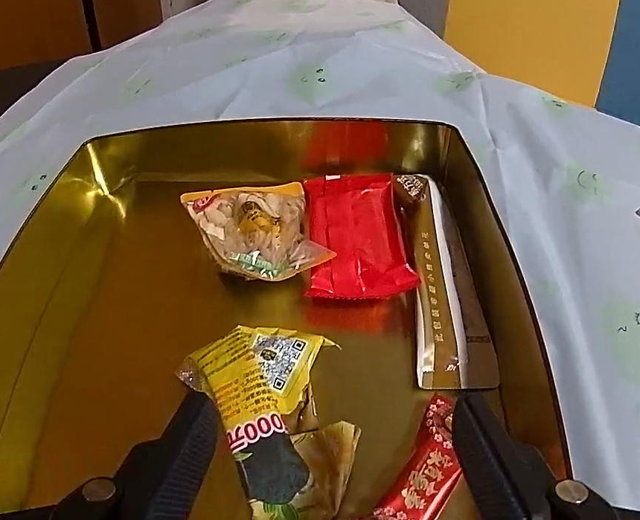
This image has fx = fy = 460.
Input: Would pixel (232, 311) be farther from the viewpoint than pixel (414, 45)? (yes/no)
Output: no
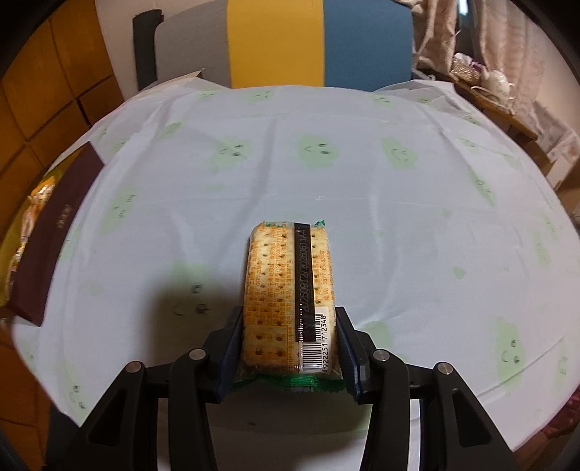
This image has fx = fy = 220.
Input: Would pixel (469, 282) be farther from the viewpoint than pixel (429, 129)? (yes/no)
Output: no
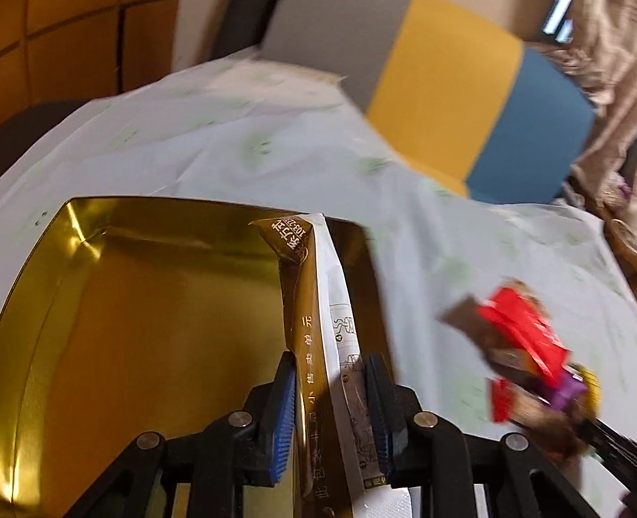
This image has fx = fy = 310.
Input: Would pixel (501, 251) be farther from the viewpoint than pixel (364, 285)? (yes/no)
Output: yes
